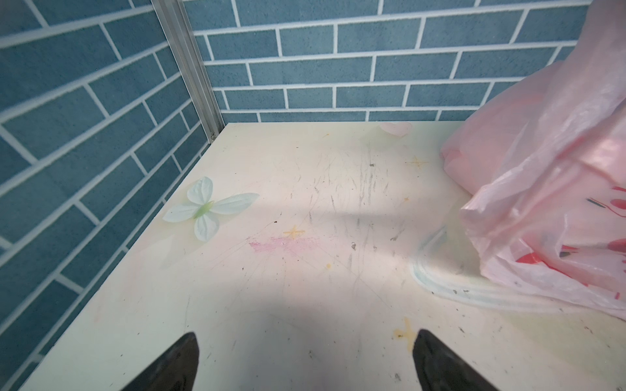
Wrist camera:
fingertip-to-bag at 557,212 lateral offset ... right 17 cm
sensor-to-bag at 557,212 distance ... 14 cm
